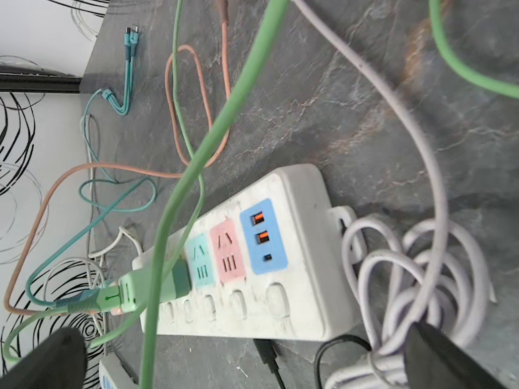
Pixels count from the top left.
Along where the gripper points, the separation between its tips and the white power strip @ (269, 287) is 3 in.
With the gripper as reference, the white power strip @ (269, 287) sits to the right.
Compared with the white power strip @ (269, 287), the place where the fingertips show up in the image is lower.
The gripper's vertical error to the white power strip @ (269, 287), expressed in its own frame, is 2 in down.
